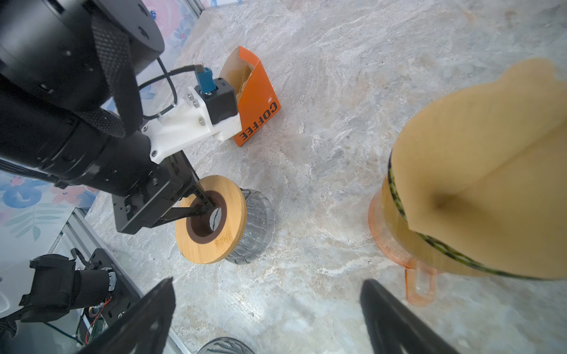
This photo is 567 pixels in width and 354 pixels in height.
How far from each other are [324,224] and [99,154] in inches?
10.26

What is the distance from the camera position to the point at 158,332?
73 mm

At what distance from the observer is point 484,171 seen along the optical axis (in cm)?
13.5

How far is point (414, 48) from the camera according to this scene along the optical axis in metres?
0.318

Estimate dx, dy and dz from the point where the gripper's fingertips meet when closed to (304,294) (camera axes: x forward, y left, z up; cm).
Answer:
(17.4, -5.0, -9.8)

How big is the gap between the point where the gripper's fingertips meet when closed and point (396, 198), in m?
0.091

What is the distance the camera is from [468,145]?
0.130 metres

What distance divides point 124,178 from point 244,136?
0.794ft

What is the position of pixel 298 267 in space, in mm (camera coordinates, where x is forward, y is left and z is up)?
(282, -42, -121)

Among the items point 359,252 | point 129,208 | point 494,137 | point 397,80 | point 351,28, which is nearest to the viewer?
point 494,137

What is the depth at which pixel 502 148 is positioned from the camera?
0.123 metres

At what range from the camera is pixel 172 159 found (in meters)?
0.185

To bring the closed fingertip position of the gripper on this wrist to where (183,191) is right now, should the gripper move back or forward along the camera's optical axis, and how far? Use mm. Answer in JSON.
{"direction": "forward", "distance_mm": 93}

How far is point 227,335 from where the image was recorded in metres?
0.292

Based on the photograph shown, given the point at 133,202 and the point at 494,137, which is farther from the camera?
the point at 133,202

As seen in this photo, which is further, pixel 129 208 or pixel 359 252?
pixel 359 252

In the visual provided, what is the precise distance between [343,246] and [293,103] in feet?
0.830

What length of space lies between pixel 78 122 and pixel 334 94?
343 millimetres

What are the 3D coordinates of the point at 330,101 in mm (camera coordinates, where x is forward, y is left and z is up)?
(350, -109, 124)

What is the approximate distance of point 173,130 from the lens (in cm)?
18.5

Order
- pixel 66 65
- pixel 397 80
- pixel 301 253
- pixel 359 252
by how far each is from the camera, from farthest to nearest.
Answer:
1. pixel 397 80
2. pixel 301 253
3. pixel 359 252
4. pixel 66 65

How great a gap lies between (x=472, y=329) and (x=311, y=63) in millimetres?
425

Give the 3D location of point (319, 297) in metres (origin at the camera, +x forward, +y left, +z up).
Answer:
(0.259, -0.066, -0.148)

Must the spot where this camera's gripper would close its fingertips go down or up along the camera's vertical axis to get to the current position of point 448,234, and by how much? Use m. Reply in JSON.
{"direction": "up", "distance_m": 0.023}

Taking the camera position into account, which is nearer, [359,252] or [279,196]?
[359,252]

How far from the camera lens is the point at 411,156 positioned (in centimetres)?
12.9

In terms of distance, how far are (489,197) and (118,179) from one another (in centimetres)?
27.2
